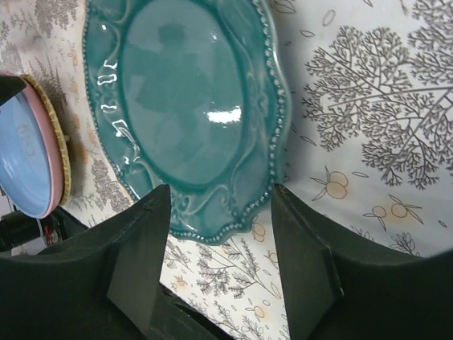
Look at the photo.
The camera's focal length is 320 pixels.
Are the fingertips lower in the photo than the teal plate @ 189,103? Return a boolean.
True.
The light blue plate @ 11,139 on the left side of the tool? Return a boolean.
True
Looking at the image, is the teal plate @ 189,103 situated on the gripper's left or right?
The answer is left.
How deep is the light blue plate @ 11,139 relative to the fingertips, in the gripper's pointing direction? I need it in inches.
Approx. 8.7 inches.
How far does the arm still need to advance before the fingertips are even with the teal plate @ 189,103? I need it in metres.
Approx. 0.078 metres.
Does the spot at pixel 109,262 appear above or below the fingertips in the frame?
The spot at pixel 109,262 appears below the fingertips in the frame.
